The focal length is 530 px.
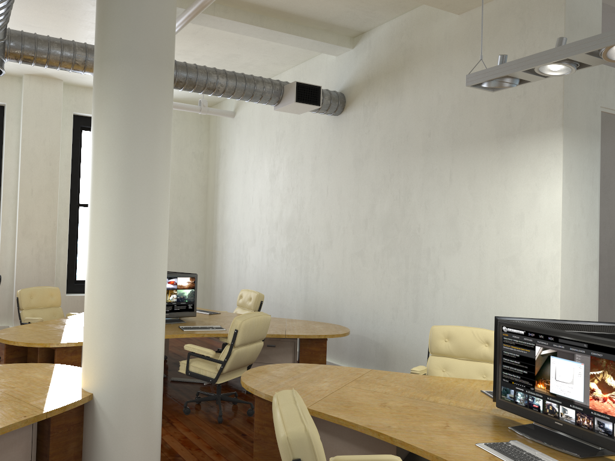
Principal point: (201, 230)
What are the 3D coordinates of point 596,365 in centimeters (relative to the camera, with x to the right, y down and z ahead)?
(185, 64, 250)

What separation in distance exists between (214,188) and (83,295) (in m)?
3.25

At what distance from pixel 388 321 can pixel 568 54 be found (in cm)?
370

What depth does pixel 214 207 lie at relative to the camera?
414 inches

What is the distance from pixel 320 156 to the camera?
297 inches

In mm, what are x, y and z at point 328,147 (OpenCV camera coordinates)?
(1771, -1154, 7387)

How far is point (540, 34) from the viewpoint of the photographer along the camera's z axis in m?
4.77

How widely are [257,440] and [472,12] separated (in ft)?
15.5

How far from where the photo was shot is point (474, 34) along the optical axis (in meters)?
5.38

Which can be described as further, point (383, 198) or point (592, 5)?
point (383, 198)

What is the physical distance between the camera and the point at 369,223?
21.7ft

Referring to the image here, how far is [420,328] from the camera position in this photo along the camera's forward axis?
5.84 m

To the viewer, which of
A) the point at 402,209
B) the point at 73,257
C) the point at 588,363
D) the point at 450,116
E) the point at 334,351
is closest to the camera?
the point at 588,363

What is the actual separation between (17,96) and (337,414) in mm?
8130

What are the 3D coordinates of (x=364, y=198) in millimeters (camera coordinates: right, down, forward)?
(2061, -397, 6702)

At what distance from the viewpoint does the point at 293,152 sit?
813 centimetres

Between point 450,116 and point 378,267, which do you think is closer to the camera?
point 450,116

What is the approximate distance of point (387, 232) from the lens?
633 centimetres

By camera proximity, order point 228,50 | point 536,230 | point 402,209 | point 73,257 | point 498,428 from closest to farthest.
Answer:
1. point 498,428
2. point 536,230
3. point 402,209
4. point 228,50
5. point 73,257

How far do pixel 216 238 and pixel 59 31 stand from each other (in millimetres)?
4807

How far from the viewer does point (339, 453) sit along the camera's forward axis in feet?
10.8

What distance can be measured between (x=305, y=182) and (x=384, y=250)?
1.85m

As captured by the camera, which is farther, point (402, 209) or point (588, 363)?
point (402, 209)
